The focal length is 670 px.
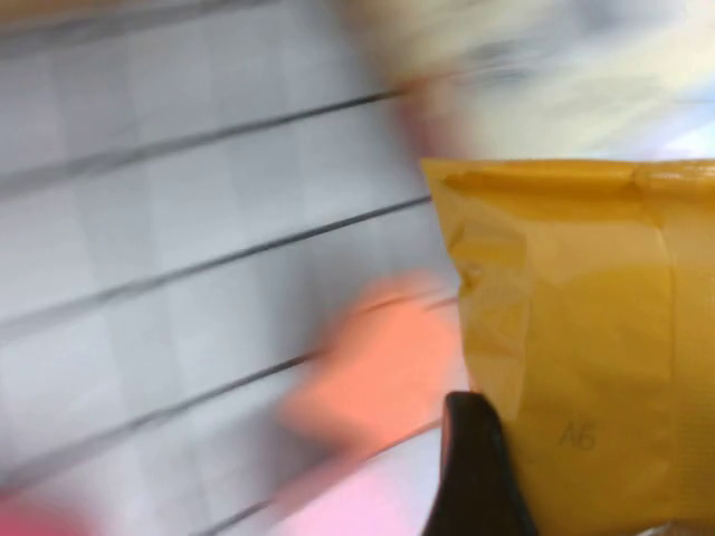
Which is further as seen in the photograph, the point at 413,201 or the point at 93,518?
the point at 413,201

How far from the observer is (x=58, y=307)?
0.700 ft

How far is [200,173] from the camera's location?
0.229 metres

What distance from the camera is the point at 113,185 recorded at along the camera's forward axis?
220 millimetres

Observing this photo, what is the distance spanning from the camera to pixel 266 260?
0.766ft

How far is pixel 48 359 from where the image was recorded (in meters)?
0.212

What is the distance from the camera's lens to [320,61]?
0.243 meters

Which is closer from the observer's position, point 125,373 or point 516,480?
point 516,480

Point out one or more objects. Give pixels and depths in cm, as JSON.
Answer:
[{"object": "yellow packet", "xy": [581, 335], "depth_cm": 8.4}]

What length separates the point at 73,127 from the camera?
21.7 centimetres

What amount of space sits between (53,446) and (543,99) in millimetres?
216

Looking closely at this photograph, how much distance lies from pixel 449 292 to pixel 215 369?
91 mm

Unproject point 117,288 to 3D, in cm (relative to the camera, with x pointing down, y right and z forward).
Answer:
(0.4, -7.6, 21.9)

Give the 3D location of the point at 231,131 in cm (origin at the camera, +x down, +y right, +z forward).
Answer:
(-5.1, -4.2, 23.4)

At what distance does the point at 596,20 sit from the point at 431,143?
0.296 ft

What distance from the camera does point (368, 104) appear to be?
249mm

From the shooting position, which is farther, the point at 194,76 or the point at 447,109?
the point at 447,109
